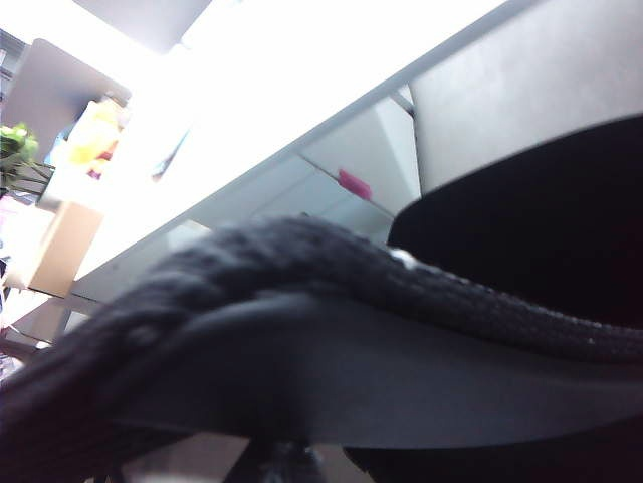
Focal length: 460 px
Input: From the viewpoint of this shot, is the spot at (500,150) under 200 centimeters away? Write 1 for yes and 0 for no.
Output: 1
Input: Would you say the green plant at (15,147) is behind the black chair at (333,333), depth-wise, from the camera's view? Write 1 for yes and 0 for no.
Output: 1
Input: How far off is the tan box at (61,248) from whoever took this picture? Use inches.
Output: 50.7
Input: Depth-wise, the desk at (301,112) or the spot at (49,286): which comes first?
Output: desk at (301,112)
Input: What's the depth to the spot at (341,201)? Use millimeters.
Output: 1238
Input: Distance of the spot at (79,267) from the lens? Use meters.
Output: 1.299
